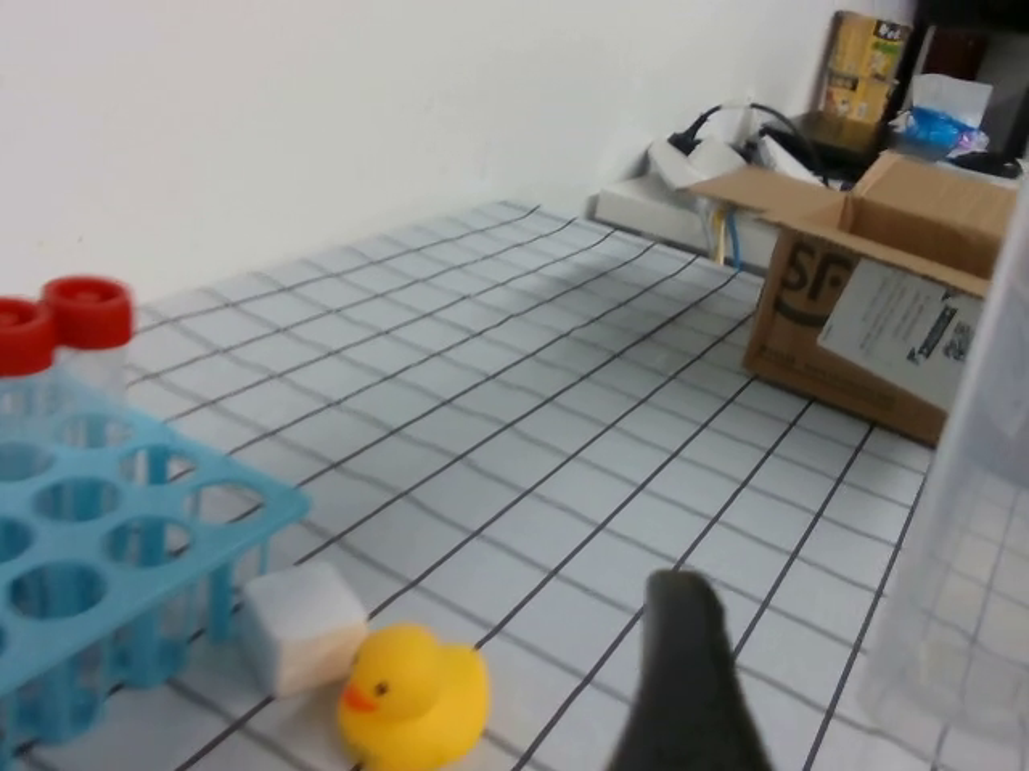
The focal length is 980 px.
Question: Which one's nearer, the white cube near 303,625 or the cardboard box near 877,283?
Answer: the white cube

